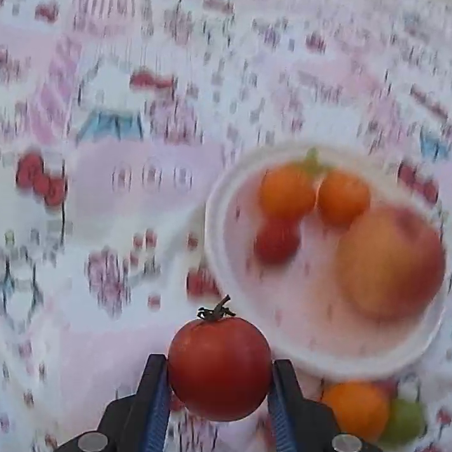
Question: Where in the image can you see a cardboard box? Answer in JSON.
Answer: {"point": null}

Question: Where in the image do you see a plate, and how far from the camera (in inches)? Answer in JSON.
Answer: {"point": [228, 257], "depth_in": 10}

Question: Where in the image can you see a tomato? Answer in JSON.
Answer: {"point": [218, 369]}

